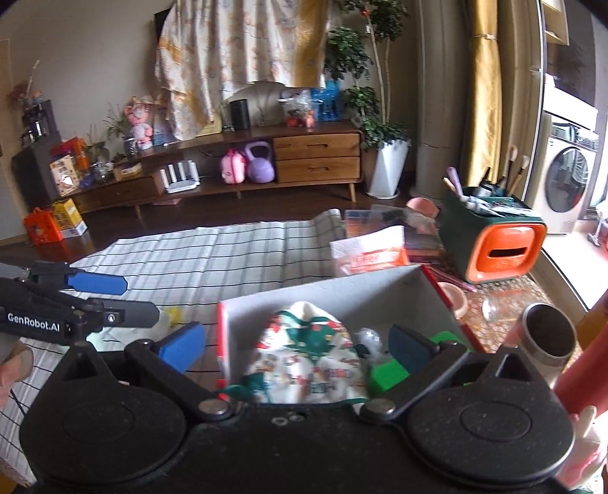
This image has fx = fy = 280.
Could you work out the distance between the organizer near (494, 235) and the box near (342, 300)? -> About 27.2 cm
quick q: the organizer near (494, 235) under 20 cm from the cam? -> No
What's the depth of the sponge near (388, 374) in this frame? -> About 22.2 cm
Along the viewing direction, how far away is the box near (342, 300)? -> About 36.7 cm
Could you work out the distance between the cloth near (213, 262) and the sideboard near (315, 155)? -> About 118.3 cm
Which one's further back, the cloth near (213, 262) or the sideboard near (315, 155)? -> The sideboard
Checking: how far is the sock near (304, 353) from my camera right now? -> About 27.5 cm
